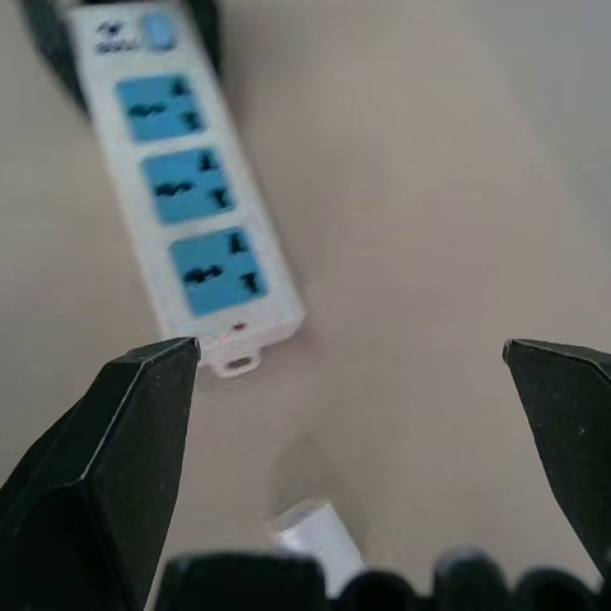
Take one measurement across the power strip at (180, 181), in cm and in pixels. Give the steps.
Real size ≈ 5.7 cm
Opposite edges: (121, 204), (243, 158)
Size in the image = √((243 - 121)² + (204 - 158)²) = 130 px
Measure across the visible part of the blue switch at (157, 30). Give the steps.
Real size ≈ 1.5 cm
Opposite edges: (143, 32), (175, 29)
Size in the image = √((175 - 143)² + (32 - 29)²) = 32 px
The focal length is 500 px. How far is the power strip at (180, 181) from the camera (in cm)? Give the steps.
Depth = focal length × real size / size in the image = 500 × 5.7 / 130 = 21.9 cm
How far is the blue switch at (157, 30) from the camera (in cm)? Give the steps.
Depth = focal length × real size / size in the image = 500 × 1.5 / 32 = 23.4 cm
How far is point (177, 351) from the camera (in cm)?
9.2
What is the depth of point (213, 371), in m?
0.224
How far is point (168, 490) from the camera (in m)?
0.084
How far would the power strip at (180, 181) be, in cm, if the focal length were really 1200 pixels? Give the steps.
Depth = focal length × real size / size in the image = 1200 × 5.7 / 130 = 52.6 cm
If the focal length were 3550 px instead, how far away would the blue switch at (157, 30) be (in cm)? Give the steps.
Depth = focal length × real size / size in the image = 3550 × 1.5 / 32 = 166.4 cm
